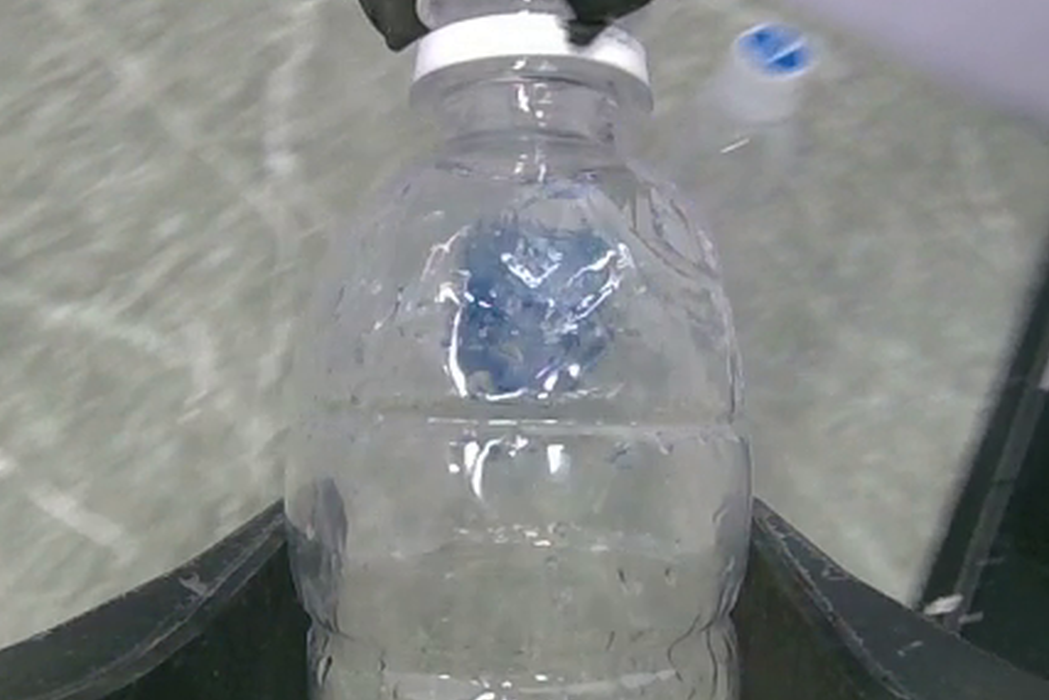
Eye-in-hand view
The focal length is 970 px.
(1) Determine whether the cap at 760,82 is narrower than 1.8 centimetres.
Solution: no
